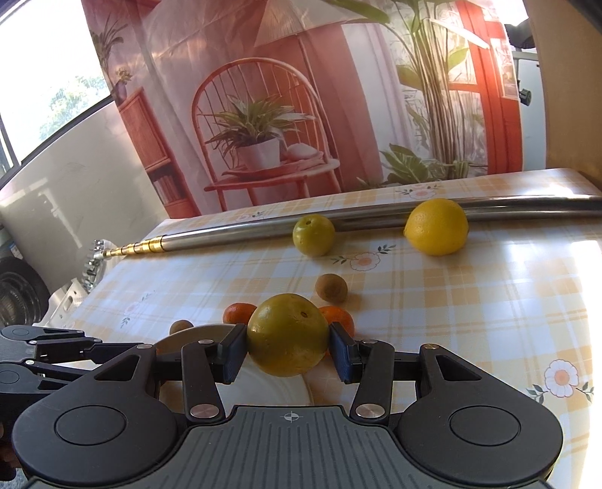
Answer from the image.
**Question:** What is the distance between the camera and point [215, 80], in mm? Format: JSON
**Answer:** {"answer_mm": 648}

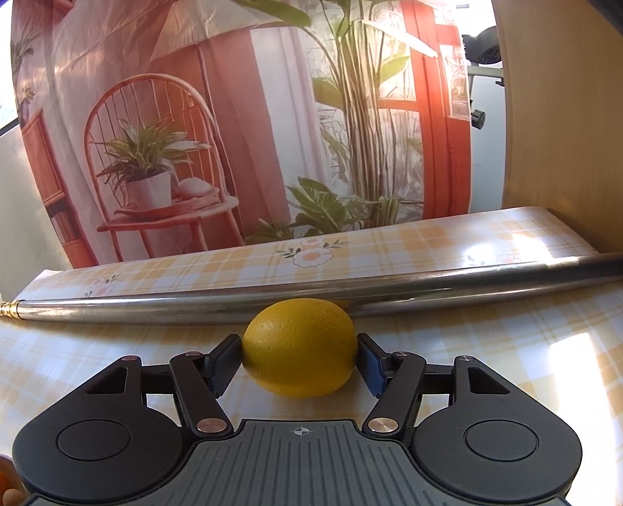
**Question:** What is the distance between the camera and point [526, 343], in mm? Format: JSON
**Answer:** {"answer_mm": 141}

